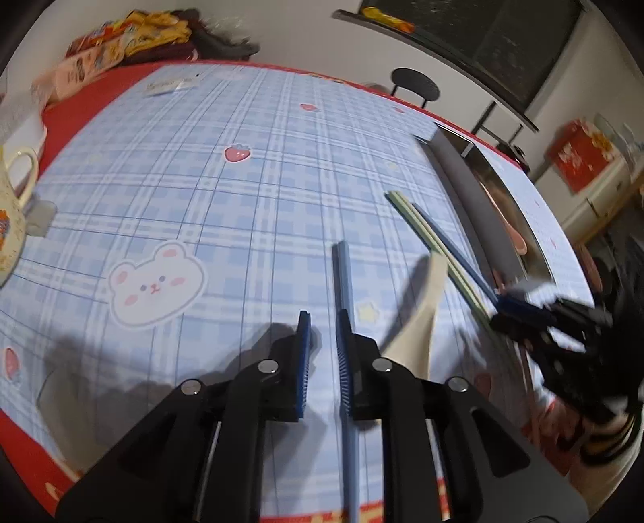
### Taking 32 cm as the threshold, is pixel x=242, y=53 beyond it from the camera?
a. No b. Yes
b

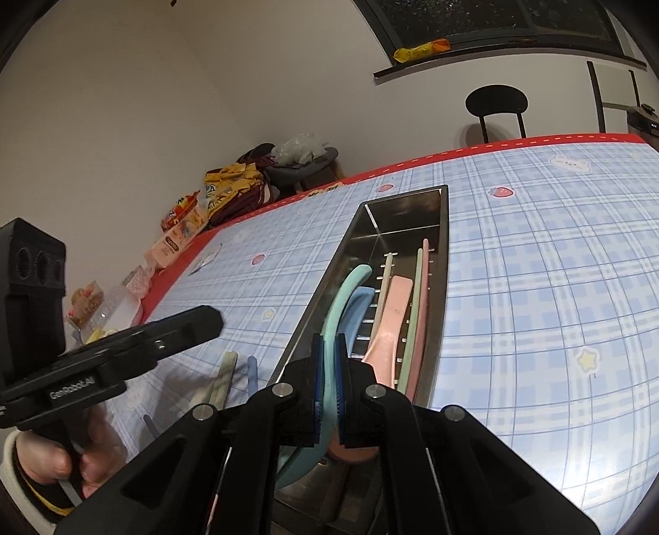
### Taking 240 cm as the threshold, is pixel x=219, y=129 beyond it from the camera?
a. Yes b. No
b

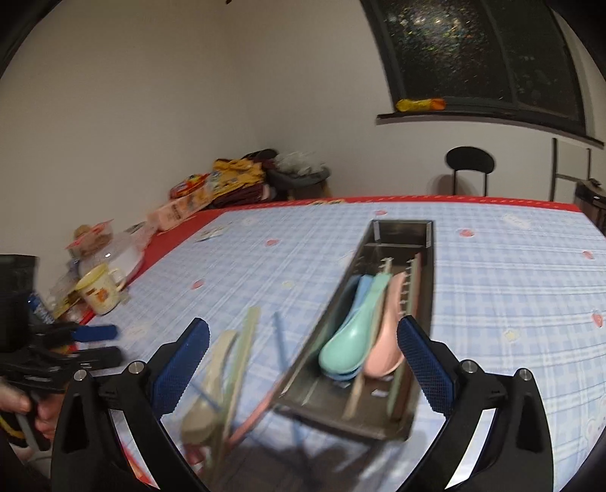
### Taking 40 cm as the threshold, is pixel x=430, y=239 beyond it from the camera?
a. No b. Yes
a

